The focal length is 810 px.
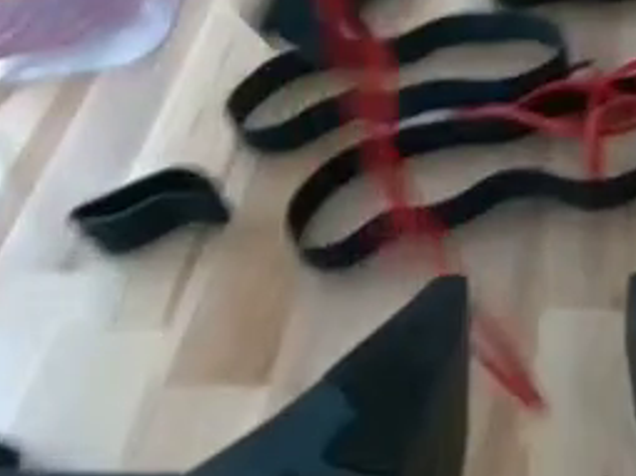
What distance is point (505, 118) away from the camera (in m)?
0.294

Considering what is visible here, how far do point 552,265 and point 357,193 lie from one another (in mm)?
83

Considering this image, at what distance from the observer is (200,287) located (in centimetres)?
31.3

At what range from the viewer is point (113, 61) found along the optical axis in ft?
1.346

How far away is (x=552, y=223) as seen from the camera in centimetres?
27.9

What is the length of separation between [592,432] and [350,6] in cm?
15.6

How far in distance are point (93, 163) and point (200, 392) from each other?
5.28 inches

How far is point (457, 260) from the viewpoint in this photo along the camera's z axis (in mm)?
283

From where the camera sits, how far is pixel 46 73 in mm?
421

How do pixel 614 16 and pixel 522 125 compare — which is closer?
pixel 522 125

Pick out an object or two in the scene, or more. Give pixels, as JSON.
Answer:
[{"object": "red band", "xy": [367, 115]}]

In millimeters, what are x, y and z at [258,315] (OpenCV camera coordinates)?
(-19, 27, 298)

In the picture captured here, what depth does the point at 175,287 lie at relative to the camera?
317 millimetres

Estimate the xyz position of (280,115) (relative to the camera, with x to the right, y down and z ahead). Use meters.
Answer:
(-0.015, -0.053, 0.354)

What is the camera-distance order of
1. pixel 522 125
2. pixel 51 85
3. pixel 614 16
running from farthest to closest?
pixel 51 85, pixel 614 16, pixel 522 125

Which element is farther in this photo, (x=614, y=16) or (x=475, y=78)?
(x=614, y=16)

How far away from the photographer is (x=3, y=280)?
1.138 feet

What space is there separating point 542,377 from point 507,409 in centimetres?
1.5
